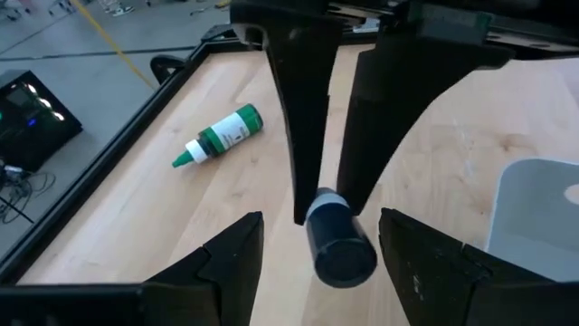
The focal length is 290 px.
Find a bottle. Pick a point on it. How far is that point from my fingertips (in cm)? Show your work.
Where the fingertips would meet: at (319, 217), depth ≈ 11.0 cm
Bottle: at (242, 125), depth ≈ 35.4 cm
Forward = object depth − fingertip depth = 35.4 − 11.0 = 24.4 cm
Right of the fingertips ≈ -7.0 cm
Down from the fingertips ≈ -6.8 cm
Distance = √(forward² + right² + down²) = √(24.4² + (-7.0)² + (-6.8)²) = 26.3 cm
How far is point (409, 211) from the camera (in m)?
0.261
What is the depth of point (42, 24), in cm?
428.6
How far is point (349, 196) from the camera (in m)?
0.114
